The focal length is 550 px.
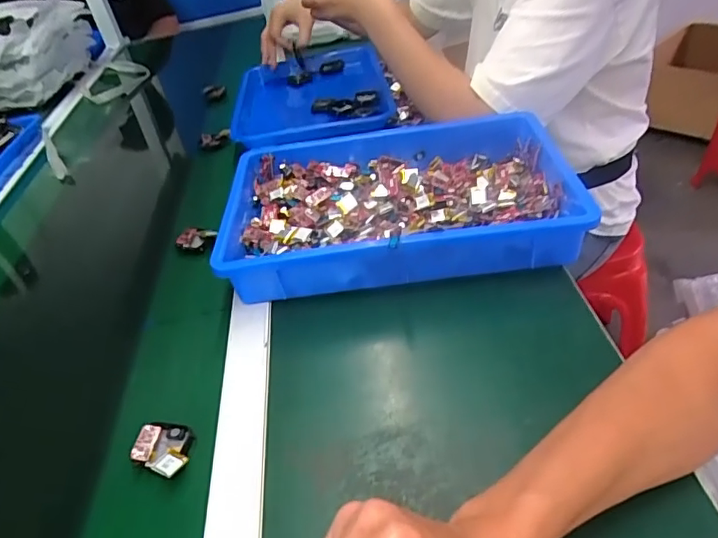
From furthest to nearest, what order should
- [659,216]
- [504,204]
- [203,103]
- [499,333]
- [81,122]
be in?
[659,216], [81,122], [203,103], [504,204], [499,333]

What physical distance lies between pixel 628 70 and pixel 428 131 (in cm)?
33.3

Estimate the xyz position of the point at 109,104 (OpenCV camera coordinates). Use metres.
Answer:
(-0.538, -0.354, 1.188)

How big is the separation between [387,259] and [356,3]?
0.369 meters

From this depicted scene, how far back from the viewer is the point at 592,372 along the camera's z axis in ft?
1.478

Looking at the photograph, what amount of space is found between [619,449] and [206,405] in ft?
1.061

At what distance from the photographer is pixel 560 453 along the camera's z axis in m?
0.339

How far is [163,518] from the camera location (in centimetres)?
43.7

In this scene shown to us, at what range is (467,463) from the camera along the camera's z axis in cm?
40.3

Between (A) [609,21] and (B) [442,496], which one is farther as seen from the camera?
(A) [609,21]

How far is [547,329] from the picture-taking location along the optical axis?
496 mm

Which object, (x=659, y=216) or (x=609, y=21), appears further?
(x=659, y=216)

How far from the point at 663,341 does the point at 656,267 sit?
1.324 meters

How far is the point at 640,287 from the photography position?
3.390 feet

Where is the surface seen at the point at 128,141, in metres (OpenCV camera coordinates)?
(-0.700, -0.388, 1.673)

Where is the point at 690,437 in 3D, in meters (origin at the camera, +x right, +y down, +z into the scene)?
(0.211, 0.107, 0.351)

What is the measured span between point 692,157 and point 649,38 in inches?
47.13

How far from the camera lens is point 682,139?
5.901ft

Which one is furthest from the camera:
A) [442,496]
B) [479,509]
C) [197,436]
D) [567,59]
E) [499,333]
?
[567,59]

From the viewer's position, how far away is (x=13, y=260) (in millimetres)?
2069

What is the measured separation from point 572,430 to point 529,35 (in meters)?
0.507

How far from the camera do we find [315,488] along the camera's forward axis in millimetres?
402

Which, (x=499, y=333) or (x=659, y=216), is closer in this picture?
(x=499, y=333)
